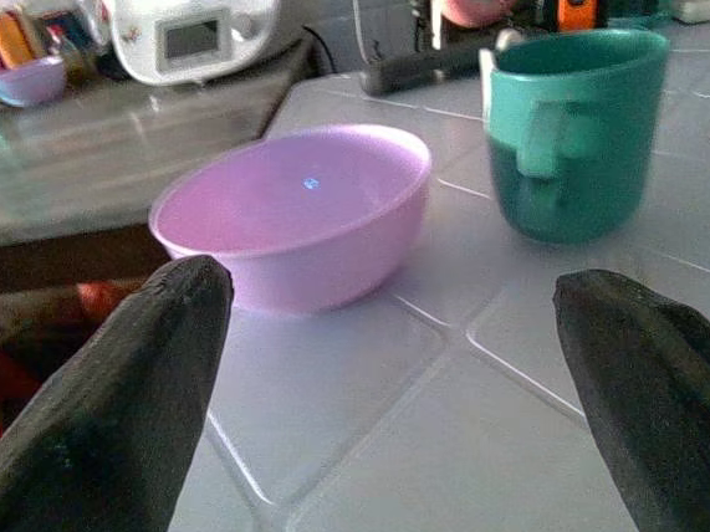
Prompt: Estimate the distance between the camera and the bowl at (297, 215). Give it in inches.
Response: 12.1 in

Prompt: the mug at (572, 128) further than 17 in from cam
Response: nope

Prompt: depth from camera for the surface at (650, 440)
Give it in inches.
Response: 2.9 in

Prompt: Distance of the surface at (536, 379) from the lens, in inches?
Response: 7.9 in

Prompt: How far does the camera sit from the surface at (382, 82), in inches?
Response: 21.0 in

Prompt: What's the difference between how far the surface at (502, 463) is and how far the surface at (157, 494) is from the camera, in inches?
Response: 4.1 in

Prompt: Estimate the camera's range to the surface at (449, 49). Give it in inches.
Response: 20.8 in

Prompt: Distance between the mug at (572, 128) and the surface at (465, 132) please
Give it in inches.
Response: 8.5 in

